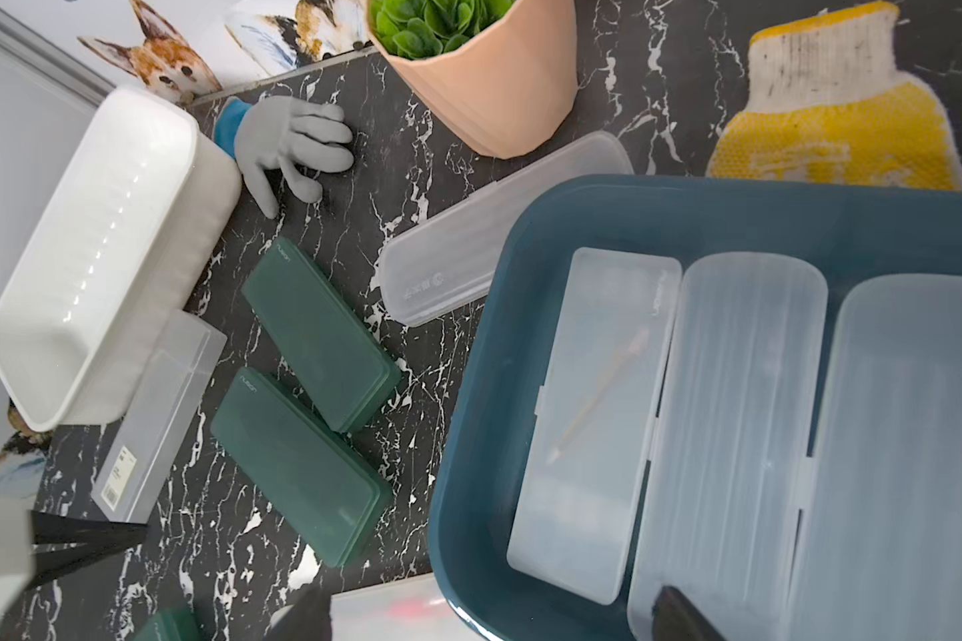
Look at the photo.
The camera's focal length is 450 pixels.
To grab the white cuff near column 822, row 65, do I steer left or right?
right
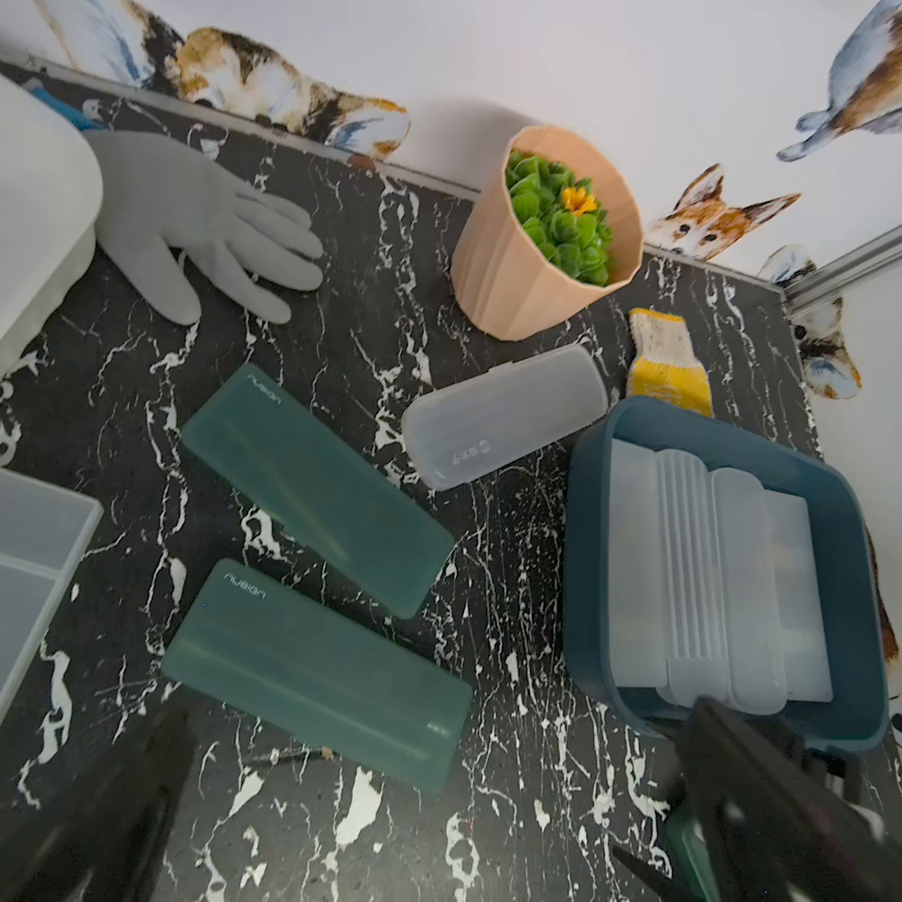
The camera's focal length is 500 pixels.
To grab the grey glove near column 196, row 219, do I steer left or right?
left
